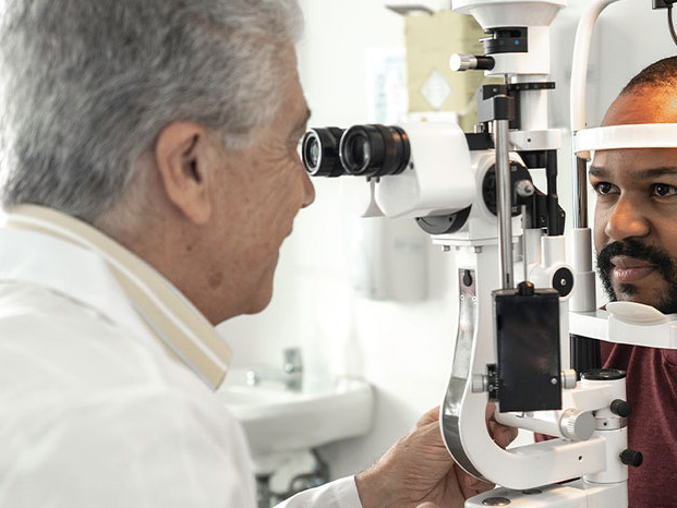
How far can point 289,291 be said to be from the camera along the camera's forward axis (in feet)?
11.5

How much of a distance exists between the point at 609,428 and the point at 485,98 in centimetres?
38

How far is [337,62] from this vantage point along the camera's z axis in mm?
3176

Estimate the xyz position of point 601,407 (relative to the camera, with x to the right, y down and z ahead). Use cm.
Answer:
(28, 16, 108)

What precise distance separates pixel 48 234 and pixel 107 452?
0.76 feet

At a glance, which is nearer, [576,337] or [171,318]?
[171,318]

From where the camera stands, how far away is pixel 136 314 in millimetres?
799

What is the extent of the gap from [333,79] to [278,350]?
3.16 ft

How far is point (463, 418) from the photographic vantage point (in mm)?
1034

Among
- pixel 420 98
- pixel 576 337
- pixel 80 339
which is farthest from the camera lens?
pixel 420 98

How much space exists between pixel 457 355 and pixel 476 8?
353 millimetres

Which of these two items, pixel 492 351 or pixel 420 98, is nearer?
pixel 492 351

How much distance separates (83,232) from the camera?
2.67ft

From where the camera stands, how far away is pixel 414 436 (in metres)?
1.27

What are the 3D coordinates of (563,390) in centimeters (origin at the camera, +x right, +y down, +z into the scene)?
(23, 14, 105)

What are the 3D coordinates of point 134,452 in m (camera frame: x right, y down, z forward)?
(-0.12, 0.12, 0.64)

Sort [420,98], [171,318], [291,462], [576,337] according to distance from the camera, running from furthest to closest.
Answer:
1. [291,462]
2. [420,98]
3. [576,337]
4. [171,318]

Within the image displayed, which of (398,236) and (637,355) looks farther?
(398,236)

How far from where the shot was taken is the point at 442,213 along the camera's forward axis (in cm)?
100

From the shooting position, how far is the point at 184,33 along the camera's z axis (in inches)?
31.8

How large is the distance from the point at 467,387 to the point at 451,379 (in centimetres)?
5

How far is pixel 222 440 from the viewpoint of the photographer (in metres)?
0.72

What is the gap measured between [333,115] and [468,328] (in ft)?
7.34
